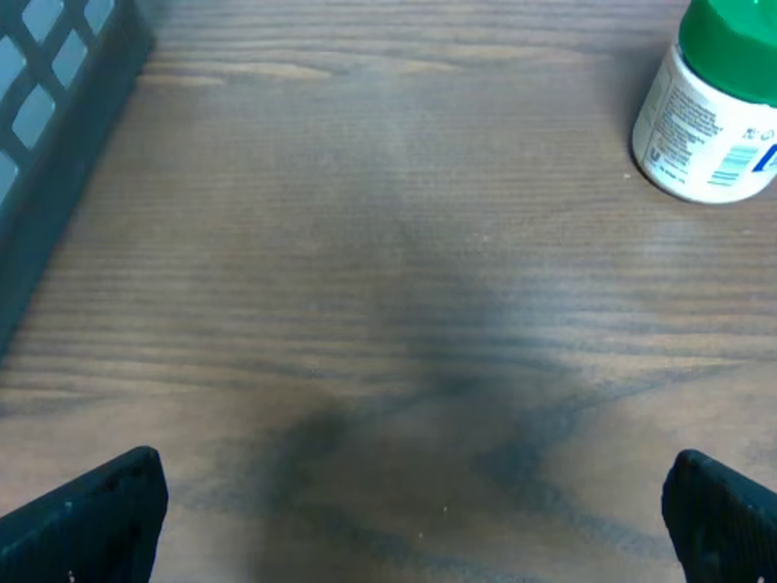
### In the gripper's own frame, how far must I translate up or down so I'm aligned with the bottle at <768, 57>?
up: 2.6 inches

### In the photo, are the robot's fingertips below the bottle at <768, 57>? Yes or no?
yes

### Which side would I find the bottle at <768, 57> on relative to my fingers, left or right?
right

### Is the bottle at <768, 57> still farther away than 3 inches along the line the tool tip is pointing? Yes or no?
yes

